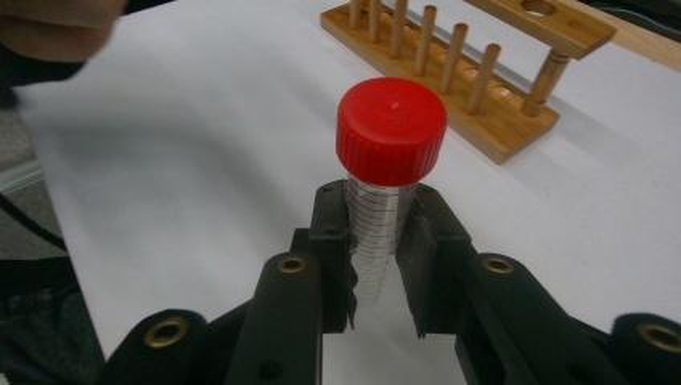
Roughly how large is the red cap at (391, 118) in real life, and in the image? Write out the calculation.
Physical size ≈ 1.8 cm
Opposite edges: (388, 185), (394, 80)
Apparent size = √((394 − 388)² + (185 − 80)²) = 105 px
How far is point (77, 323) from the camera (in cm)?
26.3
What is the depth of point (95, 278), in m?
0.210
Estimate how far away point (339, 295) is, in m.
0.078
